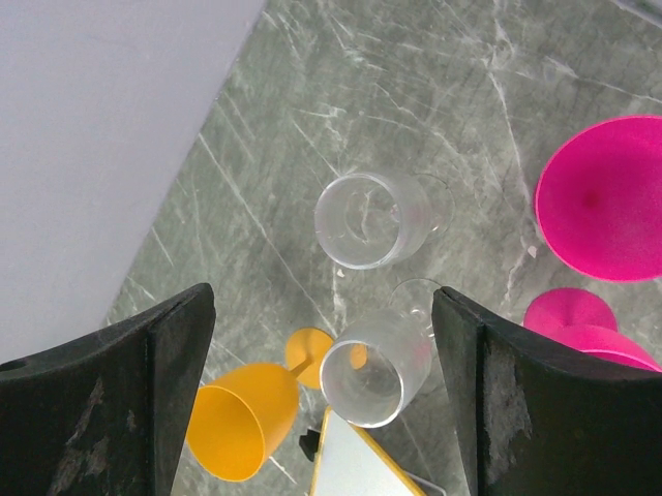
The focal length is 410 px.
The gripper tips — how far from the pink bowl @ (598, 191)?
26.2 cm
